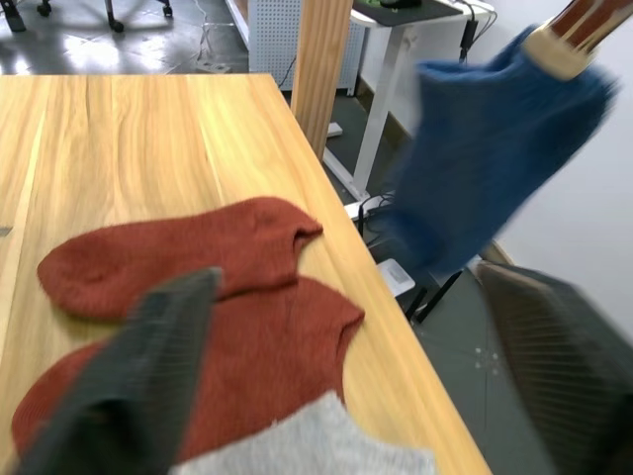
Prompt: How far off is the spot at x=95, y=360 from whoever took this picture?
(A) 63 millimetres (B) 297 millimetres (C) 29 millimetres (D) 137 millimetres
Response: (A) 63 millimetres

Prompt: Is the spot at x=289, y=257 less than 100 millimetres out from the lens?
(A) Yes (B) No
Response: (B) No

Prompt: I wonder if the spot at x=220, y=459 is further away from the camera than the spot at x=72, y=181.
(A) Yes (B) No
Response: (B) No

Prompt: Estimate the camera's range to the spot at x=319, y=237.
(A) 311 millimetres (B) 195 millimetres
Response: (A) 311 millimetres

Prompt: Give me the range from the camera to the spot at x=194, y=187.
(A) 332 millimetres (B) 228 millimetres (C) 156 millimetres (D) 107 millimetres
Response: (A) 332 millimetres

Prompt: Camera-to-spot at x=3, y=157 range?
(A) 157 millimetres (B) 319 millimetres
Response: (B) 319 millimetres

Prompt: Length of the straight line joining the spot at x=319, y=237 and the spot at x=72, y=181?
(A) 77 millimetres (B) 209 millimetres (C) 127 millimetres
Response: (B) 209 millimetres

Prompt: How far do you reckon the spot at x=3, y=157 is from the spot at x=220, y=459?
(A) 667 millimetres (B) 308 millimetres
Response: (B) 308 millimetres

